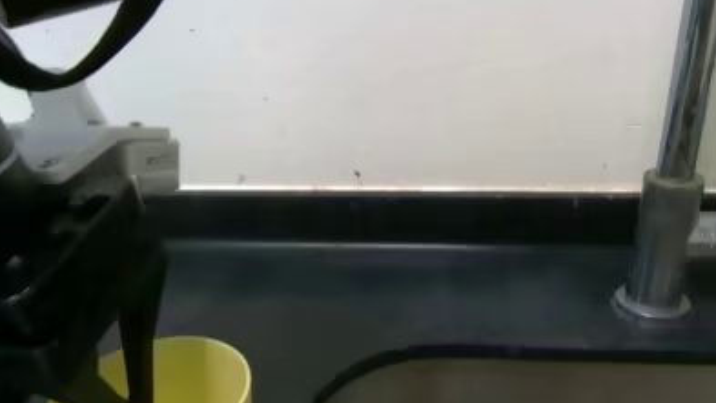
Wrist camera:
- Does point [40, 351] fall at a range of less than 140 mm from the camera? True or false?
- false
- what depth is point [569, 148] at
(Unit: millimetres) A rough figure will do.
- ~472 mm
- In this picture, how far from the camera is point [270, 301], in millimetres? A rough figure will do.
- ~448 mm
- Looking at this photo, what's the depth of point [26, 163], in millimetres? A rough figure will do.
- ~197 mm
- How far is point [270, 301] away from point [591, 354], in millimetres? A rough figure will do.
- ~230 mm
- How far off is point [569, 148] from point [26, 163], in millimetres? A rough figure will do.
- ~390 mm
- How far is it from point [40, 351] over to point [638, 232], in millimetres? A rough figure will do.
- ~348 mm
- How far off is point [629, 230] from whoever took this picture, in millimetres? A rough figure will do.
- ~467 mm
